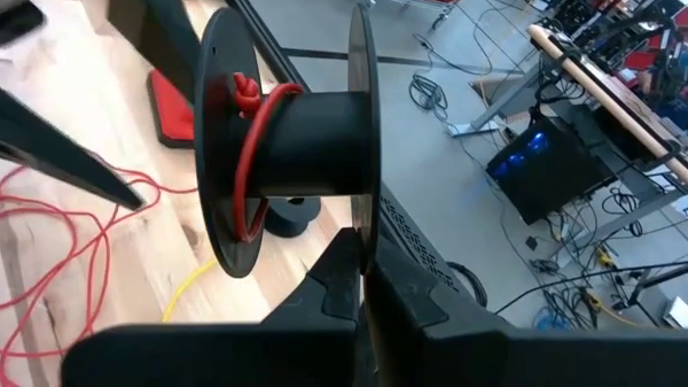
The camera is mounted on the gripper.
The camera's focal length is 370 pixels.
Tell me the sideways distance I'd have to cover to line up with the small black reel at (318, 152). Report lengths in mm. Left: 13 mm.
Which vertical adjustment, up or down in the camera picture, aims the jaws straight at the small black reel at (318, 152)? Up.
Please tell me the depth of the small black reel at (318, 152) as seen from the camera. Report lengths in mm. 96 mm.
